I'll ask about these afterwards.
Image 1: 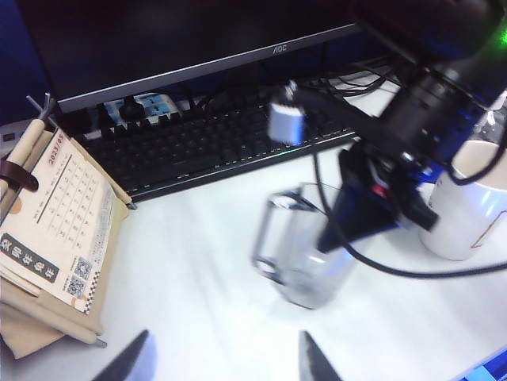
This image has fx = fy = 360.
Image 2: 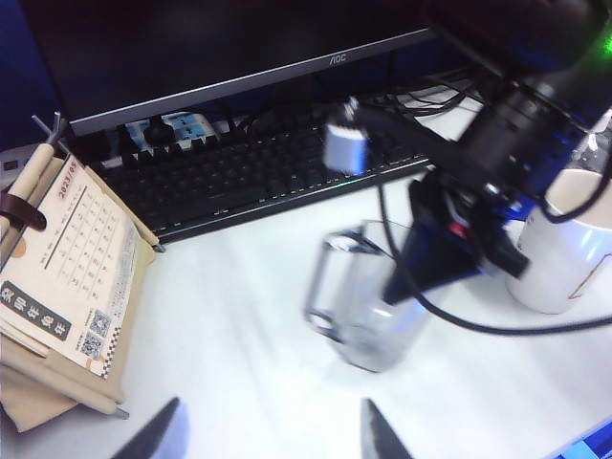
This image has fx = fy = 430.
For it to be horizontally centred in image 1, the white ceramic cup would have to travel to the left.
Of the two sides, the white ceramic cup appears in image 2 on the right.
